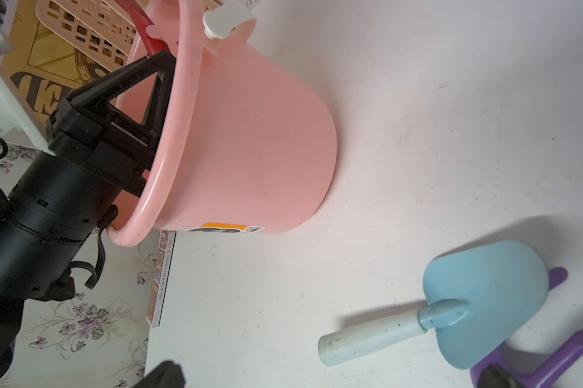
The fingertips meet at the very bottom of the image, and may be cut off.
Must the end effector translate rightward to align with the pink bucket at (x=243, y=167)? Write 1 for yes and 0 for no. 0
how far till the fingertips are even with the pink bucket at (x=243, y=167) 6.9 in
